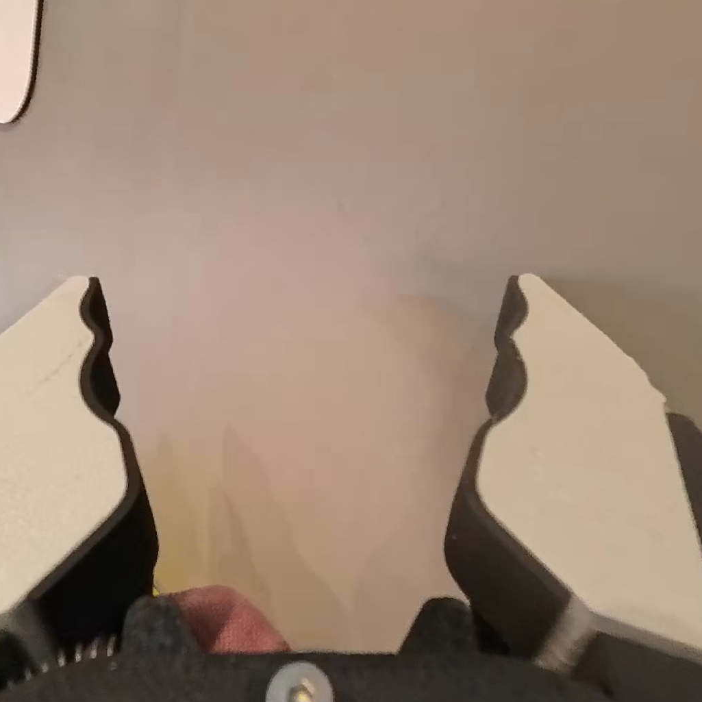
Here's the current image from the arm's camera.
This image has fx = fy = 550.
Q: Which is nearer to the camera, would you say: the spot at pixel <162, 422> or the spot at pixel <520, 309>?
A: The spot at pixel <520, 309>
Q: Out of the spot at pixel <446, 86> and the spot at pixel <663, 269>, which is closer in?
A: The spot at pixel <663, 269>
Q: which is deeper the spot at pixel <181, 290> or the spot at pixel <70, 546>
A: The spot at pixel <181, 290>
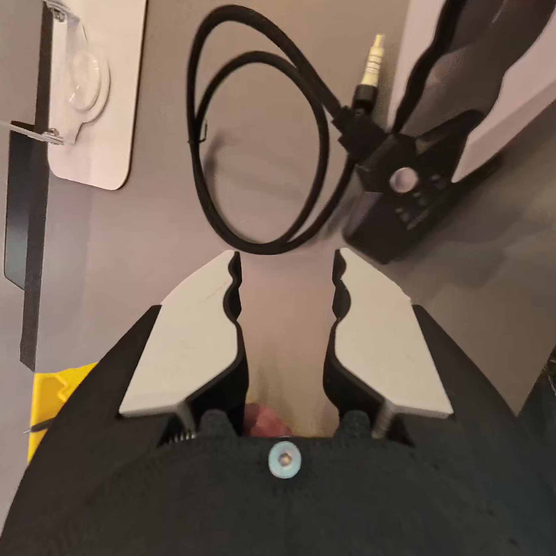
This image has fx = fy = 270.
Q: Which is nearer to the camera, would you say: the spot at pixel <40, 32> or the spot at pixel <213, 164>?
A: The spot at pixel <213, 164>
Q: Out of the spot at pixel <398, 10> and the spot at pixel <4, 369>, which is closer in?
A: The spot at pixel <398, 10>
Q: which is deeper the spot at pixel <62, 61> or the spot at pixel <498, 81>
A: The spot at pixel <62, 61>
